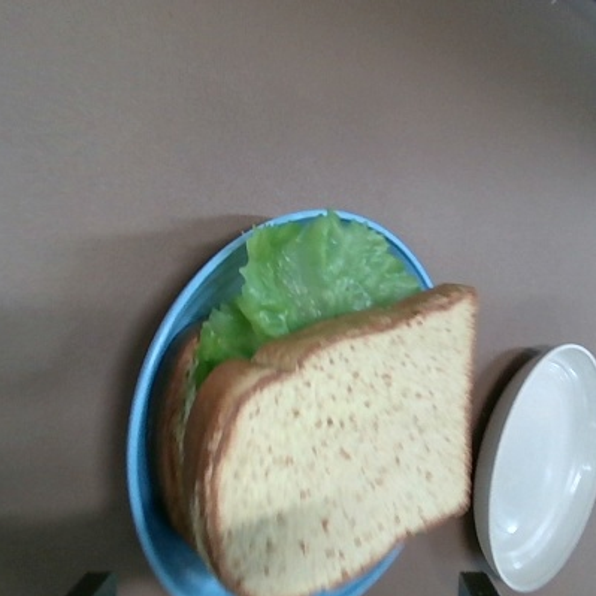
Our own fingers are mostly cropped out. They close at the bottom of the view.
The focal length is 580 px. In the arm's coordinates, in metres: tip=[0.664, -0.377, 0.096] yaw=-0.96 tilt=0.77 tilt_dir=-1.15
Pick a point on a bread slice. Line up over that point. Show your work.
Bread slice: at (329, 441)
Going straight down, the gripper lands at: (146, 491)
Gap right in the image ≈ 0.061 m
Gap up in the image ≈ 0.015 m
Image right, in the arm's axes = (cos(yaw), sin(yaw)) = (cos(-0.96), sin(-0.96)) = (0.574, -0.819)
Image up, in the arm's axes = (-sin(yaw), cos(yaw)) = (0.819, 0.574)
Move = gap right × image right + gap up × image up = 0.061 × (0.574, -0.819) + 0.015 × (0.819, 0.574) = (0.047, -0.041) m
Target = tip + move = (0.664, -0.377) + (0.047, -0.041) = (0.711, -0.418) m
Length of the move = √(0.047² + (-0.041)²) = 0.062 m
Lined up before the move (within 0.02 m)? 0.062 ≥ 0.02, so no
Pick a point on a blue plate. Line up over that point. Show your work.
Blue plate: at (179, 568)
Going straight down, the gripper lands at: (146, 491)
Gap right in the image ≈ 0.012 m
Gap up in the image ≈ -0.042 m
Image right, in the arm's axes = (cos(yaw), sin(yaw)) = (cos(-0.96), sin(-0.96)) = (0.574, -0.819)
Image up, in the arm's axes = (-sin(yaw), cos(yaw)) = (0.819, 0.574)
Move = gap right × image right + gap up × image up = 0.012 × (0.574, -0.819) + (-0.042) × (0.819, 0.574) = (-0.028, -0.034) m
Target = tip + move = (0.664, -0.377) + (-0.028, -0.034) = (0.636, -0.411) m
Length of the move = √((-0.028)² + (-0.034)²) = 0.044 m
Lined up before the move (within 0.02 m)? 0.044 ≥ 0.02, so no
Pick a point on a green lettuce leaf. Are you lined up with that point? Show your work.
Green lettuce leaf: at (323, 268)
Going straight down, the gripper lands at: (146, 491)
Gap right in the image ≈ 0.078 m
Gap up in the image ≈ 0.083 m
Image right, in the arm's axes = (cos(yaw), sin(yaw)) = (cos(-0.96), sin(-0.96)) = (0.574, -0.819)
Image up, in the arm's axes = (-sin(yaw), cos(yaw)) = (0.819, 0.574)
Move = gap right × image right + gap up × image up = 0.078 × (0.574, -0.819) + 0.083 × (0.819, 0.574) = (0.113, -0.016) m
Target = tip + move = (0.664, -0.377) + (0.113, -0.016) = (0.777, -0.393) m
Length of the move = √(0.113² + (-0.016)²) = 0.114 m
Lined up (within 0.02 m)? 0.114 ≥ 0.02, so no
